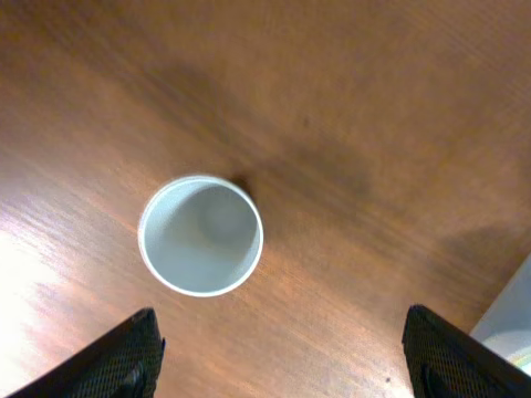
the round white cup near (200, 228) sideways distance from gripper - 7.3 centimeters to the left
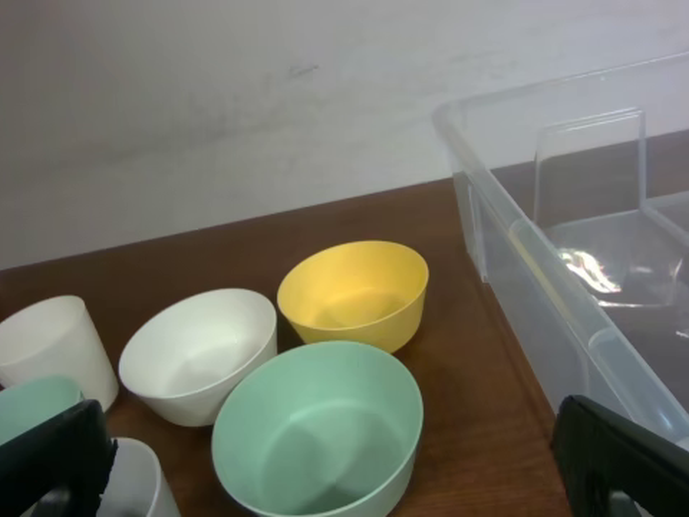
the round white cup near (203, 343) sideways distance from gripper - 11.3 centimeters to the left
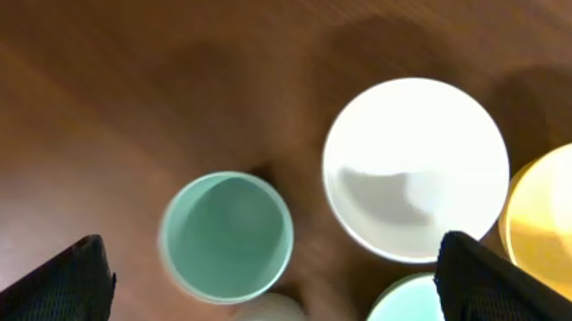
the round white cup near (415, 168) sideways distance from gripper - 10.3 centimeters to the right
